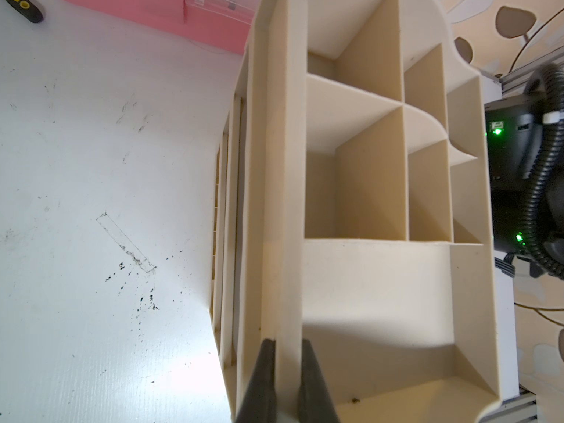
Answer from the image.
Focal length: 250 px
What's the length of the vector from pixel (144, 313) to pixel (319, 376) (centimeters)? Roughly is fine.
About 30 cm.
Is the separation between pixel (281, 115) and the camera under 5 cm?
No.
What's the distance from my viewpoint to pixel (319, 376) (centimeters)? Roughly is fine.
About 7 cm.
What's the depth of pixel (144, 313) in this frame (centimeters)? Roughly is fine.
About 31 cm.
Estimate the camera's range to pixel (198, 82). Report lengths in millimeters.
About 354 mm.
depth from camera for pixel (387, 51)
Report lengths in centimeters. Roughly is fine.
About 13 cm.
